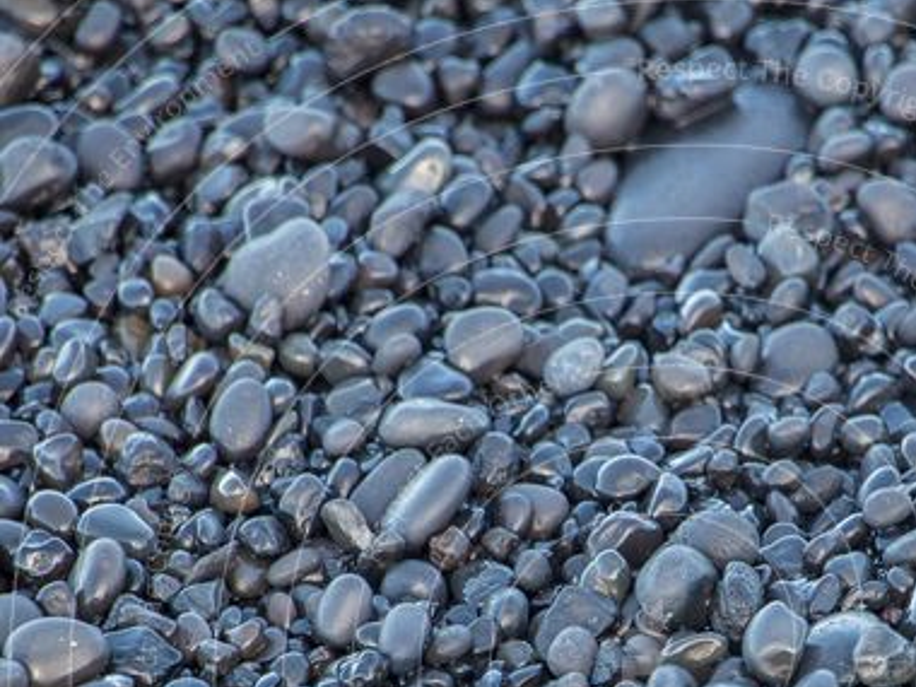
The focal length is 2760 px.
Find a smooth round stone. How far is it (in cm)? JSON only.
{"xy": [702, 177], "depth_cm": 90.9}
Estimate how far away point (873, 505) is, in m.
0.841
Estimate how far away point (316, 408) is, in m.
0.871
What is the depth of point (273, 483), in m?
0.859
